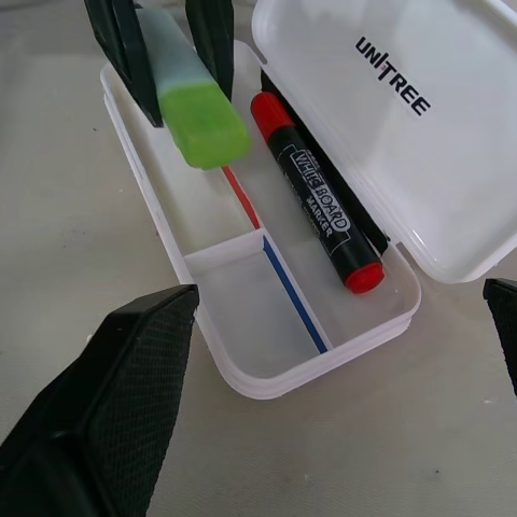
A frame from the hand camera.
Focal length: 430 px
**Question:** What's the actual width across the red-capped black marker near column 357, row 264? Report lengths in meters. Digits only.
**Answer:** 0.014

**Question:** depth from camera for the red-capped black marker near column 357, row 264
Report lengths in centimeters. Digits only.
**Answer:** 16.2

